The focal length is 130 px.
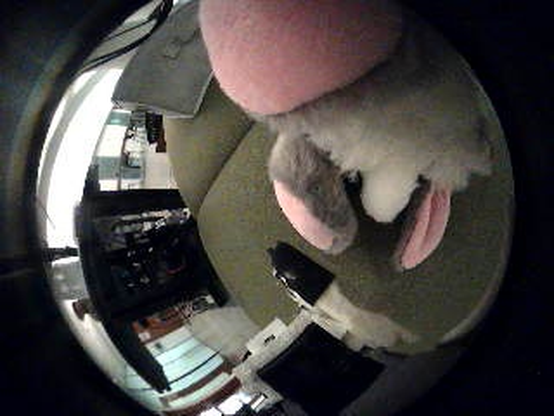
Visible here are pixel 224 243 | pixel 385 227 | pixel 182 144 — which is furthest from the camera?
pixel 182 144

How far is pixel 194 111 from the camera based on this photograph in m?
0.183

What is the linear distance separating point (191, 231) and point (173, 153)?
0.303 metres

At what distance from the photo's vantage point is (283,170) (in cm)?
6.8

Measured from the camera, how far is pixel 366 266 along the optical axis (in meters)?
0.092

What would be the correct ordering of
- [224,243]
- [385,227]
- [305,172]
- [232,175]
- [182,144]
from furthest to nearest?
1. [182,144]
2. [224,243]
3. [232,175]
4. [385,227]
5. [305,172]

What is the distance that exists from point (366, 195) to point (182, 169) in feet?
1.042

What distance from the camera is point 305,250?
0.395 feet

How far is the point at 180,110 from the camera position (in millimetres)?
161

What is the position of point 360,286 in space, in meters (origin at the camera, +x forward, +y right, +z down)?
(0.094, 0.081, 0.077)

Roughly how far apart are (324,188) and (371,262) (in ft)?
0.287

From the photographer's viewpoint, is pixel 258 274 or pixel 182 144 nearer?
pixel 258 274

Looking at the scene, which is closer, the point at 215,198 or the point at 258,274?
the point at 258,274

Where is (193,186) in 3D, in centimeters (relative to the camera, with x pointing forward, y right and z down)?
(22.5, -15.9, -3.6)

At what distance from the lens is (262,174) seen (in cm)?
13.9

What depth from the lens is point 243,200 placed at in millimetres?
156

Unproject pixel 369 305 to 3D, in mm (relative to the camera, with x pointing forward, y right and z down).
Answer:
(89, 95, 102)

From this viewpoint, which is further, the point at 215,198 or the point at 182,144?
the point at 182,144

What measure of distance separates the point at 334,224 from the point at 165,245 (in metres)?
0.669

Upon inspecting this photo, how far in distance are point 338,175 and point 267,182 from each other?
84 millimetres

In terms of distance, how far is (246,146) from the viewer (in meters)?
0.148

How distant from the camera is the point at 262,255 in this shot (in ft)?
0.486

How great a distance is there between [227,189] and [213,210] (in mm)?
48
